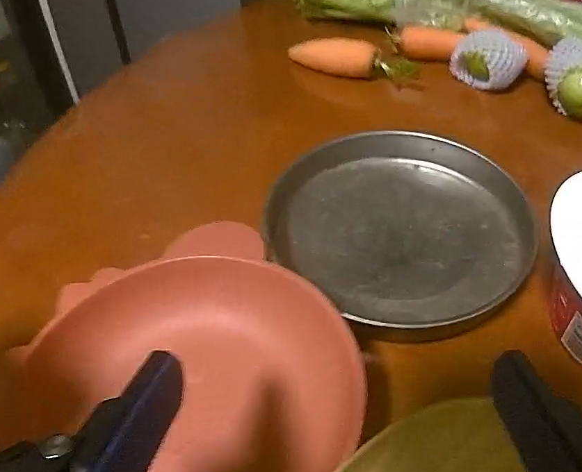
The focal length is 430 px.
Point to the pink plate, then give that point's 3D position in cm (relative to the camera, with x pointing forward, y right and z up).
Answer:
(224, 375), at (17.1, -2.8, -5.8)

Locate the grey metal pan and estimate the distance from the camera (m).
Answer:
(398, 229), 0.222 m

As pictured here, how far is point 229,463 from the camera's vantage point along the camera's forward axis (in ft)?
0.493

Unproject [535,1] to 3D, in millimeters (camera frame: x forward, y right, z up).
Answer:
(301, 215, 218)

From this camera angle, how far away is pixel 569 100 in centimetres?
27.1

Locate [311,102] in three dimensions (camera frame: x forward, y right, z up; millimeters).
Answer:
(325, 14, 105)

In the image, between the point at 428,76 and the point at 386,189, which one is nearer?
the point at 386,189

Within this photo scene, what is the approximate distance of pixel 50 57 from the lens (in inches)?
54.34

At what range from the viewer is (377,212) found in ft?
0.763

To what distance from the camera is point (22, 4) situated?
1.218m

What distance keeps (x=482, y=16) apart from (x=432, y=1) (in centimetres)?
5.2

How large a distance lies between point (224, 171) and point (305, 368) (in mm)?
157

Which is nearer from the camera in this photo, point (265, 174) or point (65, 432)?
point (65, 432)

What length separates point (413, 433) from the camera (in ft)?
0.391

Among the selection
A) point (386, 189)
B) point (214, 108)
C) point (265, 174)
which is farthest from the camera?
point (214, 108)

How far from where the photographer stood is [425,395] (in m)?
0.162

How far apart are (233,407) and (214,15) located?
3.069ft

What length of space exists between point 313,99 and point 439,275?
0.618ft

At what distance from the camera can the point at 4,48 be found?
50.18 inches
